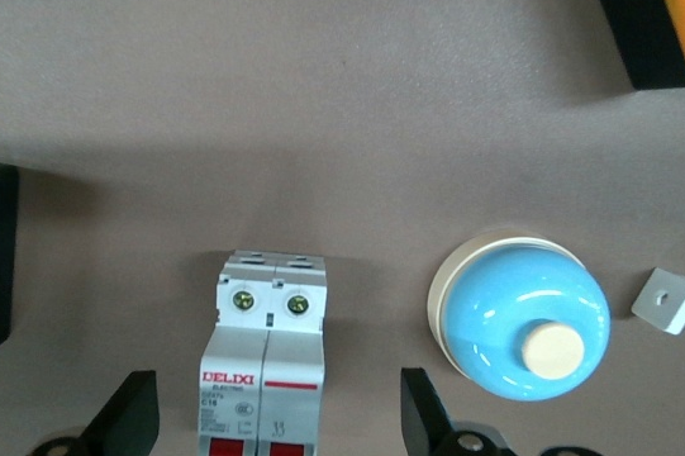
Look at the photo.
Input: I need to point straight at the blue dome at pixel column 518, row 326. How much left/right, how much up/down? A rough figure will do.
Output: right by 8 centimeters, then up by 2 centimeters
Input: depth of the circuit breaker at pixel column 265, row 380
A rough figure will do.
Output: 14 centimeters
